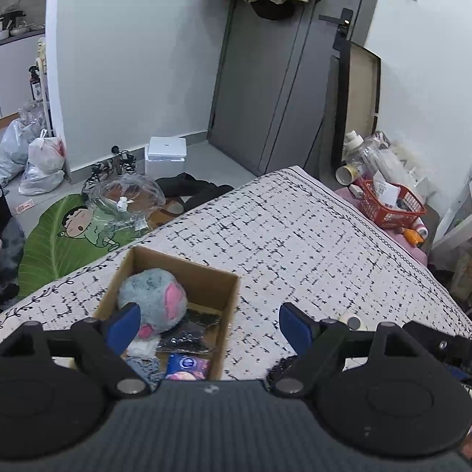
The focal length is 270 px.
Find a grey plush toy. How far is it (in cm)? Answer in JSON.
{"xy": [153, 297], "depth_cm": 31.0}
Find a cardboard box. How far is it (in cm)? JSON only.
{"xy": [206, 288], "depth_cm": 37.0}
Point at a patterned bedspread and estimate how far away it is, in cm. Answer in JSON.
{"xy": [304, 232], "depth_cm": 53.5}
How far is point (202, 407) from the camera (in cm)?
5.3
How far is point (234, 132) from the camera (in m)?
1.479
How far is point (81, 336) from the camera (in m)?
0.083
